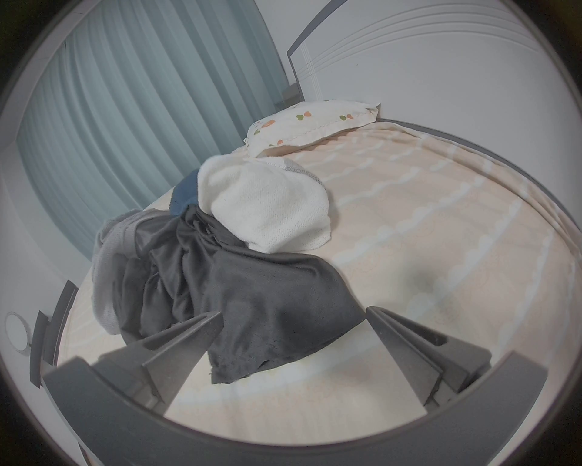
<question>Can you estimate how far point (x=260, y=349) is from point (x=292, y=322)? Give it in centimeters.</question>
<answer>Roughly 3.5 cm</answer>
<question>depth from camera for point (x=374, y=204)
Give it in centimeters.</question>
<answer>Roughly 19.1 cm</answer>
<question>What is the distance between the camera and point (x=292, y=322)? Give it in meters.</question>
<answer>Roughly 0.115 m</answer>
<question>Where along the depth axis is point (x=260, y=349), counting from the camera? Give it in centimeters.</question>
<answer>Roughly 10.7 cm</answer>
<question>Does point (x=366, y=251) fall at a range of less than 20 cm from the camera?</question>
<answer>Yes</answer>
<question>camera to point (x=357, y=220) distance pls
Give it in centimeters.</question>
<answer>Roughly 18.1 cm</answer>
